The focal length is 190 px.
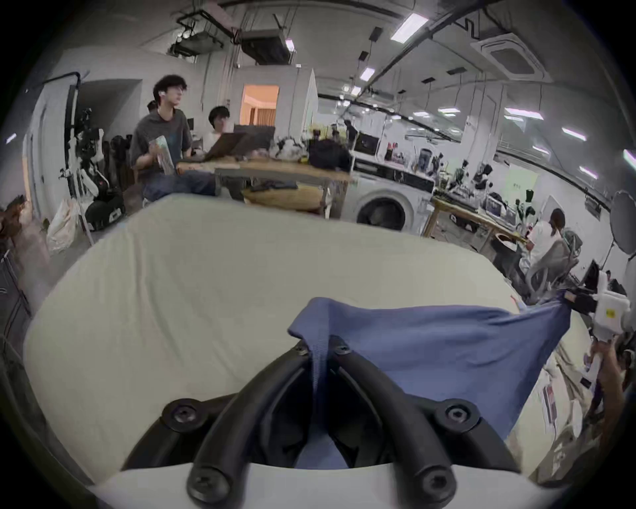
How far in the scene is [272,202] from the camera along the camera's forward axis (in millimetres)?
1314

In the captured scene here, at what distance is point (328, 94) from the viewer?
556.0 cm

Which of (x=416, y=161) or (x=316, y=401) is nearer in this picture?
(x=316, y=401)

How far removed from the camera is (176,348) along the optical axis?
0.871ft

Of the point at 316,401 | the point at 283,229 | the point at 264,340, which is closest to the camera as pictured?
the point at 316,401

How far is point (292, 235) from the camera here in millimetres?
699

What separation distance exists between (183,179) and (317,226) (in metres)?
1.090

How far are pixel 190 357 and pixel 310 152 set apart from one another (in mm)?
1177

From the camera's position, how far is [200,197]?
871 mm

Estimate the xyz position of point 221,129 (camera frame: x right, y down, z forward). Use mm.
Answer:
(-929, -1201, 1389)

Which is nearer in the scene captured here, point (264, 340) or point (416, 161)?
point (264, 340)

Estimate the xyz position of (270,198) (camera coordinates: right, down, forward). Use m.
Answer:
(-0.366, -0.427, 1.365)

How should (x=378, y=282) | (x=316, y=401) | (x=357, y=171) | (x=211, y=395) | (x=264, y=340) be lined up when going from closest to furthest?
1. (x=316, y=401)
2. (x=211, y=395)
3. (x=264, y=340)
4. (x=378, y=282)
5. (x=357, y=171)

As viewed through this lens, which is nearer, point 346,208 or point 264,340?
point 264,340

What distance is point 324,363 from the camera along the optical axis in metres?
0.090

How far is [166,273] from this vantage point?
40.4 centimetres

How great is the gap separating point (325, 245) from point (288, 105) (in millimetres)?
5847

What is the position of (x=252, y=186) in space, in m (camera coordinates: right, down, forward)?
(-0.569, -0.596, 1.495)

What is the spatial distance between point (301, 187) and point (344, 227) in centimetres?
107.1

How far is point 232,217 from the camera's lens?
733mm

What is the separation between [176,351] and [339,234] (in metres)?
0.681

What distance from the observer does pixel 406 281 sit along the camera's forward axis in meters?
0.577

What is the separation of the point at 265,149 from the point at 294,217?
644 millimetres
